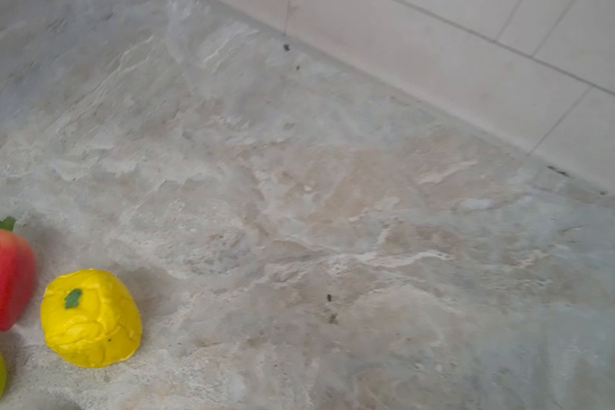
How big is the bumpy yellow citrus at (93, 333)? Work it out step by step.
True size ≈ 6.5 cm
Edges: (78, 271), (102, 367)
Size in the image = √((102 - 78)² + (367 - 271)²) = 99 px
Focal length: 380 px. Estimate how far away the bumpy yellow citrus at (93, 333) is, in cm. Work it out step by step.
Distance from the camera = focal length · true size / size in the image = 380 · 6.5 / 99 = 24.9 cm
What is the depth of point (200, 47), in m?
0.453
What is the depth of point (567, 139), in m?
0.377
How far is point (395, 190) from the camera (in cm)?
37.1
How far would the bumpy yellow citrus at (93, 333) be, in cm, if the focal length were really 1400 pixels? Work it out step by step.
Distance from the camera = focal length · true size / size in the image = 1400 · 6.5 / 99 = 91.9 cm
